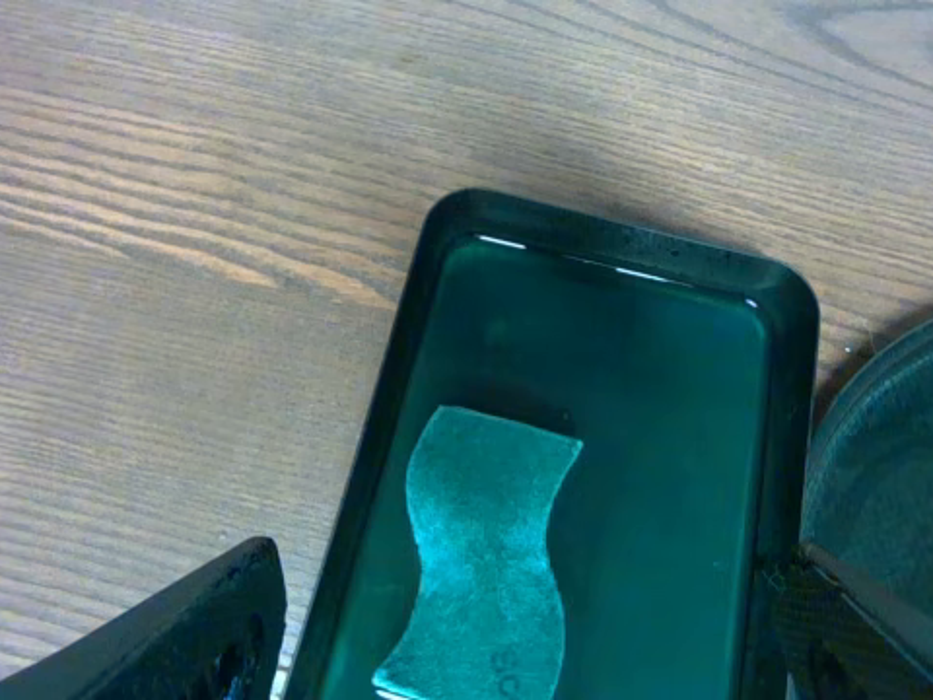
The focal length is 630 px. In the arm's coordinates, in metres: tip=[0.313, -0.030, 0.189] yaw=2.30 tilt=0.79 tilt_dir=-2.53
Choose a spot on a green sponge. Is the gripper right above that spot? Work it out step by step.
Green sponge: at (479, 555)
Spot straight below the gripper: (479, 567)
Error right in the picture ≈ 0.000 m
Error up in the picture ≈ 0.006 m
Picture right, in the arm's axes = (cos(yaw), sin(yaw)) = (cos(2.30), sin(2.30)) = (-0.666, 0.746)
Picture up, in the arm's axes = (-sin(yaw), cos(yaw)) = (-0.746, -0.666)
Move = error right × picture right + error up × picture up = 0.000 × (-0.666, 0.746) + 0.006 × (-0.746, -0.666) = (-0.004, -0.004) m
Target = tip + move = (0.313, -0.030) + (-0.004, -0.004) = (0.309, -0.034) m
Length of the move = √((-0.004)² + (-0.004)²) = 0.006 m
Lined up (within 0.02 m)? 0.006 < 0.02, so yes
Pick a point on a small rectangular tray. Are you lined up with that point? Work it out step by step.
Small rectangular tray: at (685, 273)
Spot straight below the gripper: (479, 567)
Error right in the picture ≈ 0.100 m
Error up in the picture ≈ 0.144 m
Picture right, in the arm's axes = (cos(yaw), sin(yaw)) = (cos(2.30), sin(2.30)) = (-0.666, 0.746)
Picture up, in the arm's axes = (-sin(yaw), cos(yaw)) = (-0.746, -0.666)
Move = error right × picture right + error up × picture up = 0.100 × (-0.666, 0.746) + 0.144 × (-0.746, -0.666) = (-0.174, -0.021) m
Target = tip + move = (0.313, -0.030) + (-0.174, -0.021) = (0.139, -0.051) m
Length of the move = √((-0.174)² + (-0.021)²) = 0.175 m
Lined up (within 0.02 m)? 0.175 ≥ 0.02, so no
